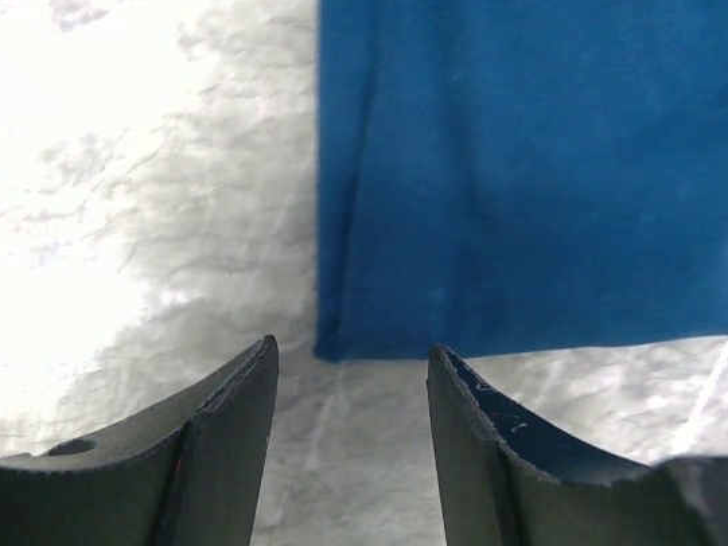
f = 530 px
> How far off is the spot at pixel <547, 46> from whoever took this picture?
6.4 inches
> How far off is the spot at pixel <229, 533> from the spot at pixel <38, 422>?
3.0 inches
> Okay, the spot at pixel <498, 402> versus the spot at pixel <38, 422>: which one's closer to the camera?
The spot at pixel <498, 402>
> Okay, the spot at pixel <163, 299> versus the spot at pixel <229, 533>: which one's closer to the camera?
The spot at pixel <229, 533>
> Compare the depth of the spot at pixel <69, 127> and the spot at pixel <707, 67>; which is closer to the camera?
The spot at pixel <69, 127>
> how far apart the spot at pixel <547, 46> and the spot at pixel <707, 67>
2.6 inches
